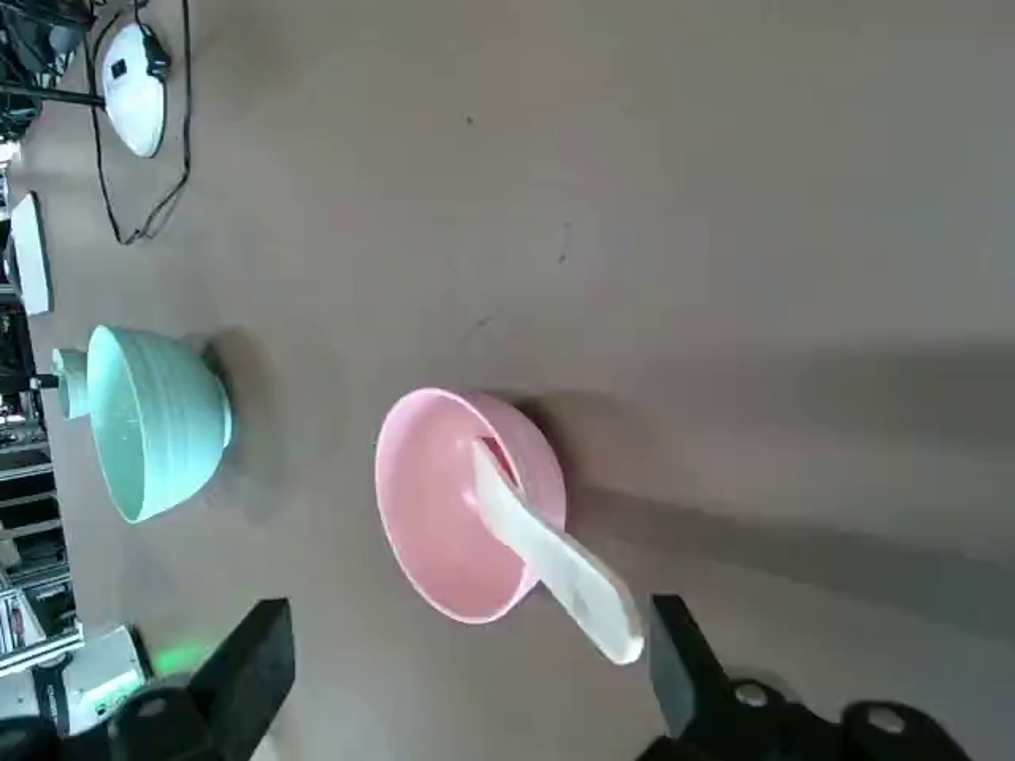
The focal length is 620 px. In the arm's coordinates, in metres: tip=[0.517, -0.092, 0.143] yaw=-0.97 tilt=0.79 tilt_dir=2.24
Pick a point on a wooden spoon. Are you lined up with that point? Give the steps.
Wooden spoon: pixel (555, 557)
Going straight down, the gripper lands at: (737, 471)
Error right in the picture ~ -0.025 m
Error up in the picture ~ -0.018 m
Picture right, in the arm's axes = (cos(yaw), sin(yaw)) = (cos(-0.97), sin(-0.97)) = (0.565, -0.825)
Picture up, in the arm's axes = (-sin(yaw), cos(yaw)) = (0.825, 0.565)
Move = error right * picture right + error up * picture up = -0.025 * (0.565, -0.825) + (-0.018) * (0.825, 0.565) = (-0.029, 0.010) m
Goal = tip + move = (0.517, -0.092) + (-0.029, 0.010) = (0.488, -0.082) m
Length of the move = sqrt((-0.029)**2 + 0.010**2) = 0.031 m
Lined up (within 0.02 m)? 0.031 >= 0.02, so no
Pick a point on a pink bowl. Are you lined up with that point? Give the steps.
Pink bowl: pixel (451, 508)
Going straight down, the gripper lands at: (737, 471)
Error right in the picture ~ -0.158 m
Error up in the picture ~ -0.050 m
Picture right, in the arm's axes = (cos(yaw), sin(yaw)) = (cos(-0.97), sin(-0.97)) = (0.565, -0.825)
Picture up, in the arm's axes = (-sin(yaw), cos(yaw)) = (0.825, 0.565)
Move = error right * picture right + error up * picture up = -0.158 * (0.565, -0.825) + (-0.050) * (0.825, 0.565) = (-0.131, 0.102) m
Goal = tip + move = (0.517, -0.092) + (-0.131, 0.102) = (0.386, 0.010) m
Length of the move = sqrt((-0.131)**2 + 0.102**2) = 0.166 m
Lined up (within 0.02 m)? 0.166 >= 0.02, so no
